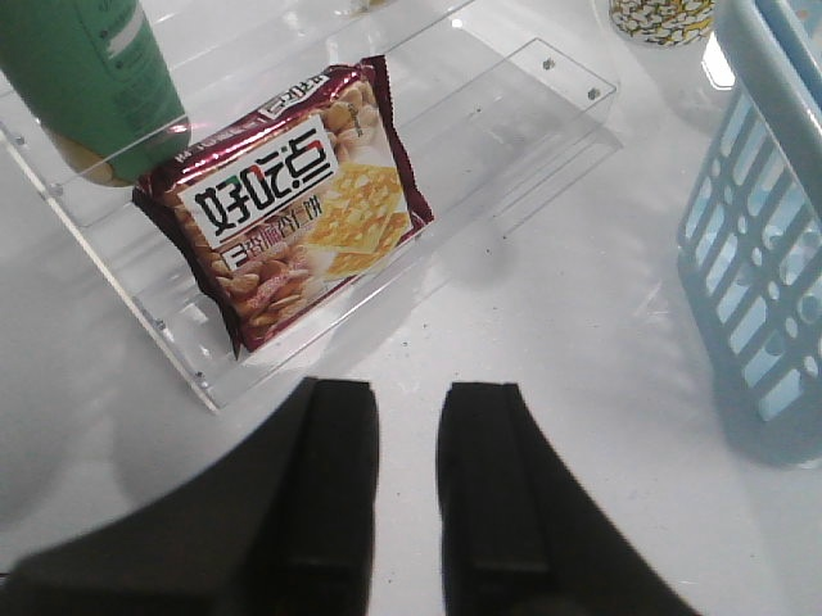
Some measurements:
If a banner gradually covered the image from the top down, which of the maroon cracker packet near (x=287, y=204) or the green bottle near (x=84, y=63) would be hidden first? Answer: the green bottle
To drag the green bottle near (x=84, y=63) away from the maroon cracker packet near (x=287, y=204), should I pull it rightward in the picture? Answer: no
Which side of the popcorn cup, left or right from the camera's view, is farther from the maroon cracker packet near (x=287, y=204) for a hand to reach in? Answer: right
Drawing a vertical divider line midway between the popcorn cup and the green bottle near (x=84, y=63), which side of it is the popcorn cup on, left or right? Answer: right
